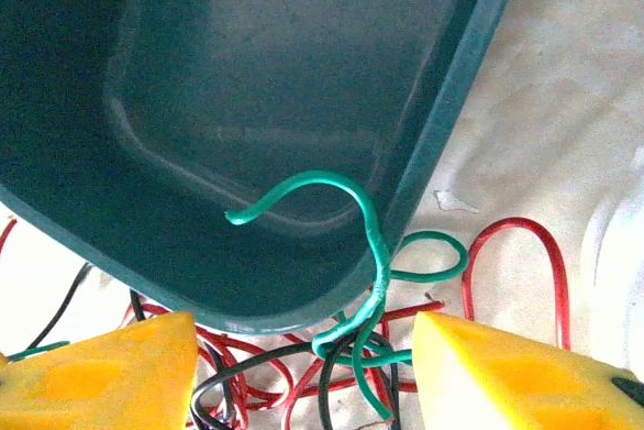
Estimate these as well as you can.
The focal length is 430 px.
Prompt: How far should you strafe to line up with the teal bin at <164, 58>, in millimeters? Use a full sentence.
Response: The side offset from the fingertips to the teal bin at <164, 58> works out to 62 millimeters to the left.

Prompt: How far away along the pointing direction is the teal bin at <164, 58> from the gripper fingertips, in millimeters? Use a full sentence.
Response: Projected onto the approach axis, the distance from the fingertips to the teal bin at <164, 58> comes to 127 millimeters.

